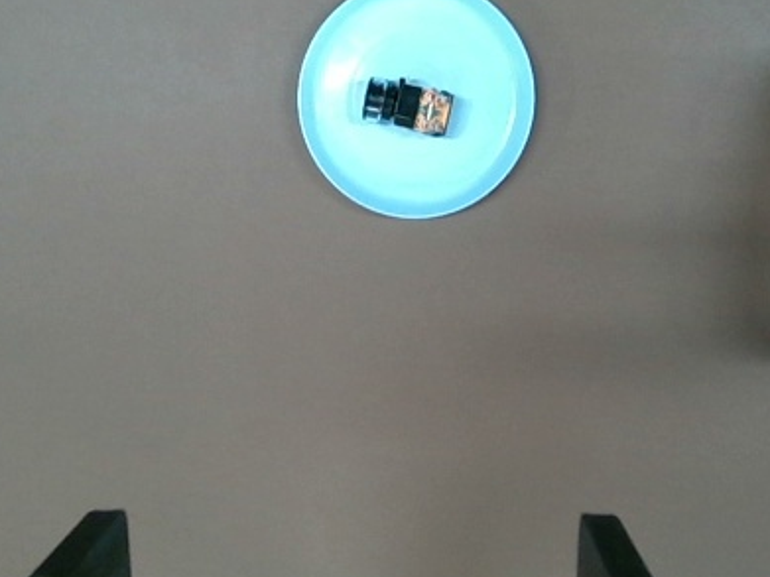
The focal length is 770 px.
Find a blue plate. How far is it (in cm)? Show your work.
Pixel: (428, 32)
Edge pixels: (300, 98), (534, 98)
Span in the image = 534 - 300 = 234 px
Physical span ≈ 18.4 cm
Depth = focal length × physical span / span in the image = 770 × 18.4 / 234 = 60.5 cm
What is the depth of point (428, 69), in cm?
60.4
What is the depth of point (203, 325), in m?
0.657
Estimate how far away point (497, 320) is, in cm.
64.5
